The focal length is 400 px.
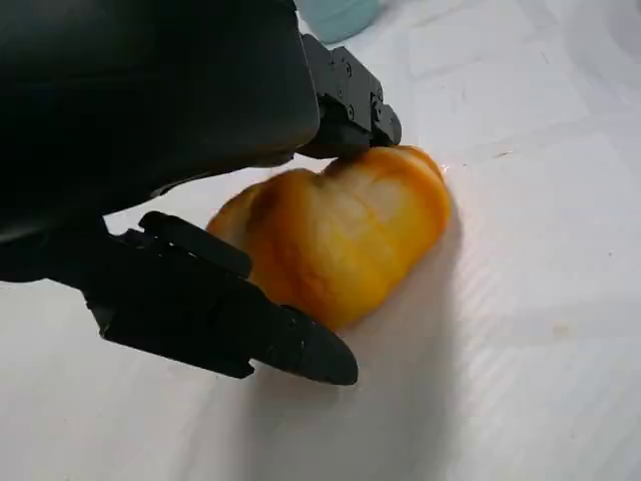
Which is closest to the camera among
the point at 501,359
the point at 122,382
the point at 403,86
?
the point at 501,359

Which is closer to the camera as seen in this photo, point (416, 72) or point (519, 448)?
point (519, 448)

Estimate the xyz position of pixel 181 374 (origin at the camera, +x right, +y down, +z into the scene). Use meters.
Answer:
(-0.066, 0.061, 0.180)

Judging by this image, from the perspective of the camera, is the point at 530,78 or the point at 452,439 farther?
the point at 530,78

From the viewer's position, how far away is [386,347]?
0.479ft

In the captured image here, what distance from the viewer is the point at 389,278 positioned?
0.450 feet

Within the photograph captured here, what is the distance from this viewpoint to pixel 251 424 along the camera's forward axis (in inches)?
5.85

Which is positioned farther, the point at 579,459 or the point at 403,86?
the point at 403,86

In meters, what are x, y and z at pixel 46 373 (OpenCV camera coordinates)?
(-0.162, 0.076, 0.226)

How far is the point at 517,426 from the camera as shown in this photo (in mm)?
112

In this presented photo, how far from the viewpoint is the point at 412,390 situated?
0.131m

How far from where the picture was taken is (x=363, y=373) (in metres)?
0.143

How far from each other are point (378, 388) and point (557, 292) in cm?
6.9

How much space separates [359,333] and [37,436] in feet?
0.568

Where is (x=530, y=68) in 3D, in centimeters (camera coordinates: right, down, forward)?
(11.3, -9.6, 21.6)

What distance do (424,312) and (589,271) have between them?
0.057 m

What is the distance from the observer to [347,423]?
0.438 ft

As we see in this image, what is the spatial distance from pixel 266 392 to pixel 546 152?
0.160 meters

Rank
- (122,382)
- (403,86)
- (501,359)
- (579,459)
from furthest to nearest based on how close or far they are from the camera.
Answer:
(403,86) > (122,382) > (501,359) > (579,459)

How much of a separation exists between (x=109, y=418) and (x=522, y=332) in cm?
18.1

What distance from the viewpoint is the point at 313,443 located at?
0.134 metres

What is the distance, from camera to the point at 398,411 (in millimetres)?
129
